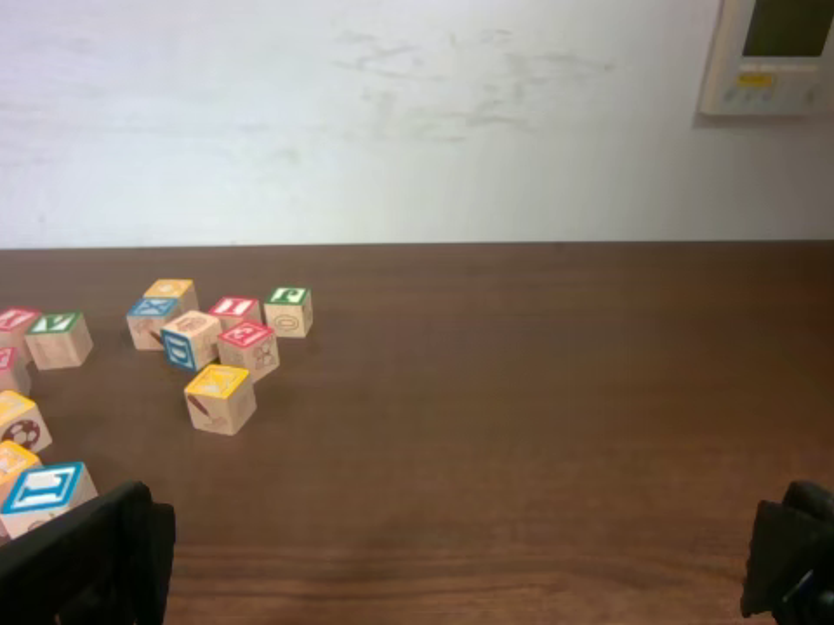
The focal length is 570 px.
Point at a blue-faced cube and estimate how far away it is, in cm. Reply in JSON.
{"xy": [52, 488], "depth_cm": 27.9}
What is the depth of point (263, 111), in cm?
55.2
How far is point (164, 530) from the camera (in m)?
0.093
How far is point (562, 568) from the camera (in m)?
0.279
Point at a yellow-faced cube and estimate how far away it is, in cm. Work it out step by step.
Position in the image: (219, 391)
Endpoints: (186, 400), (254, 400)
Span in pixels = 254 - 186 = 68 px
True span ~ 4.1 cm
Depth = focal length * true span / span in pixels = 570 * 4.1 / 68 = 34.4 cm
